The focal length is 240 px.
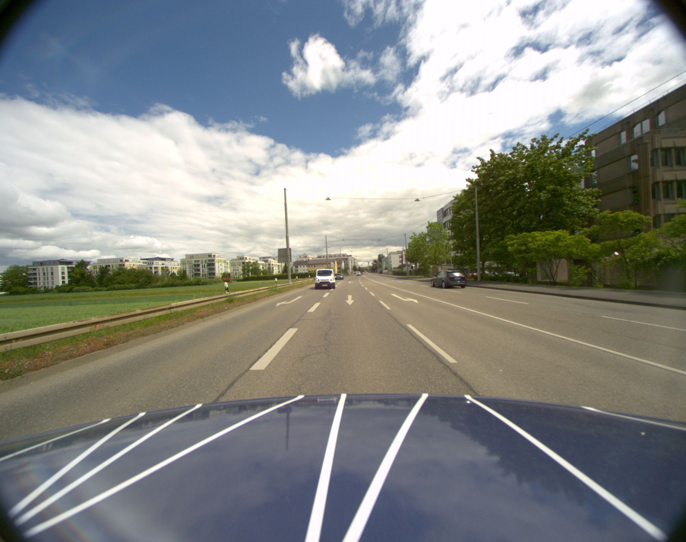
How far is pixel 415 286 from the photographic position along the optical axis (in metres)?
24.1

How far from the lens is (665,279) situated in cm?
1306

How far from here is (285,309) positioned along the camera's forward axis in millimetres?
11289

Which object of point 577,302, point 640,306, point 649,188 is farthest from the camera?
point 649,188

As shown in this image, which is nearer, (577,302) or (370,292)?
(577,302)

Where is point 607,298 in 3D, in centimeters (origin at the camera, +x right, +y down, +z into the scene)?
(1198, 112, 1097)

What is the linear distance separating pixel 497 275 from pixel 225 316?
81.0 feet

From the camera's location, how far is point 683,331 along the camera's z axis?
6.04m

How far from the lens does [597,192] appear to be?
21.6m

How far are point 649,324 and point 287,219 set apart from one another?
78.5 ft

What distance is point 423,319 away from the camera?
26.9 feet

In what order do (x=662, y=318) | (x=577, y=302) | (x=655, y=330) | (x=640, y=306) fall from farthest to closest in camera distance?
(x=577, y=302) > (x=640, y=306) > (x=662, y=318) > (x=655, y=330)

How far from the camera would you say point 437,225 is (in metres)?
42.7

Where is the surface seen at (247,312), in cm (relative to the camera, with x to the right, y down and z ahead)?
(-438, 174, 1093)

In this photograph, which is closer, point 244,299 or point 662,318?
point 662,318

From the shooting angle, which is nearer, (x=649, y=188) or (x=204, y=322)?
(x=204, y=322)

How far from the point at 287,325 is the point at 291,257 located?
1773 cm

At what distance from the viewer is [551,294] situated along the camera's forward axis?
13061 mm

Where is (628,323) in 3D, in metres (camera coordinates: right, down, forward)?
(8.21, 1.44, 6.96)

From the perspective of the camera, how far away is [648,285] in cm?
1456

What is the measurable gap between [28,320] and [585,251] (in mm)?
37719

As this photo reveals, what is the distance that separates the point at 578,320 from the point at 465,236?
1128 inches

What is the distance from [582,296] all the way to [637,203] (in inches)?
818
